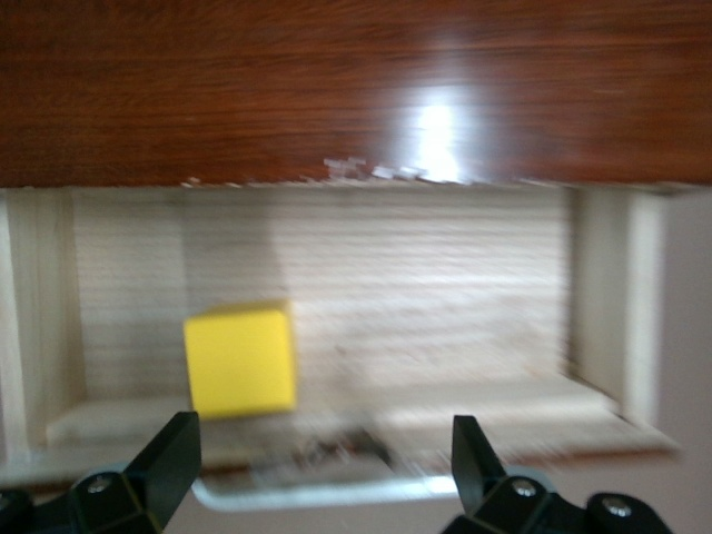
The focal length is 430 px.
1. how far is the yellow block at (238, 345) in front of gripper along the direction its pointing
About 1.6 inches along the axis.
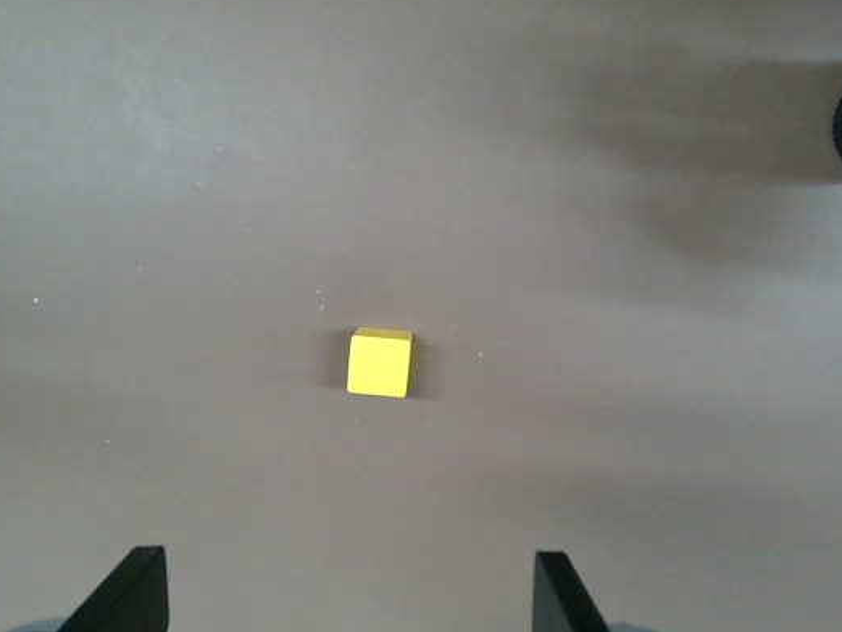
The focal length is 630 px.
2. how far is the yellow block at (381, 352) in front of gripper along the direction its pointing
About 14.2 inches along the axis.
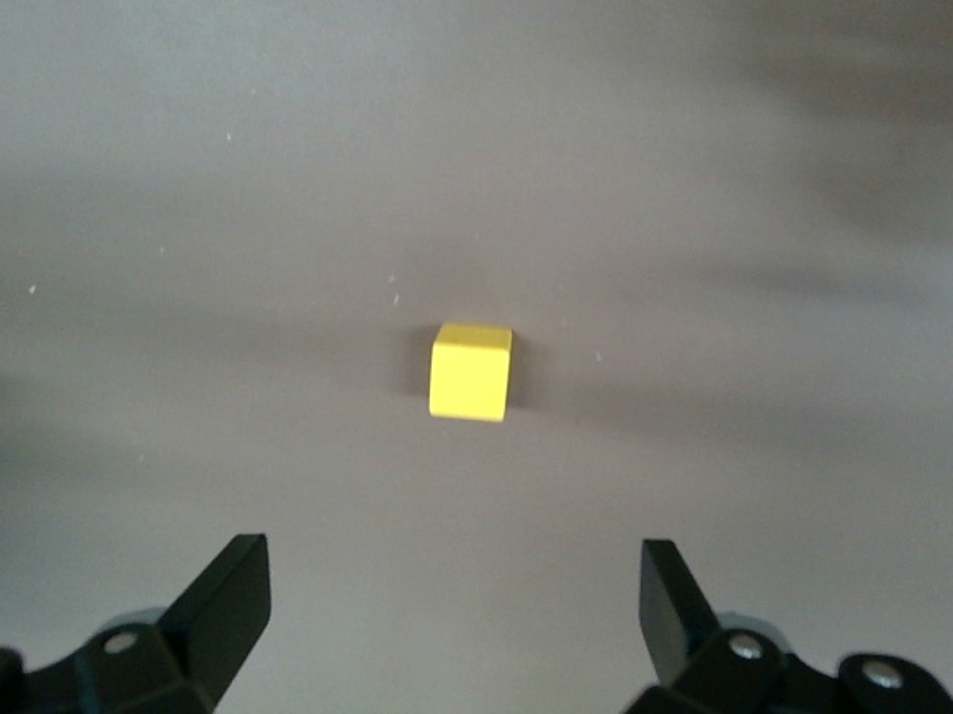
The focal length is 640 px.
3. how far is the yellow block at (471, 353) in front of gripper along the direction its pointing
About 9.8 inches along the axis.
